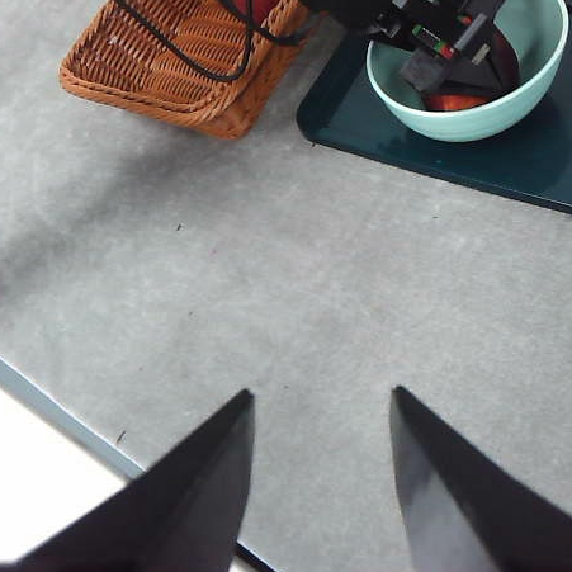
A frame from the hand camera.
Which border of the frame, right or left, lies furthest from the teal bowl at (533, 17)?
Left.
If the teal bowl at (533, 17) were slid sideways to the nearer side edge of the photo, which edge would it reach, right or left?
Right.
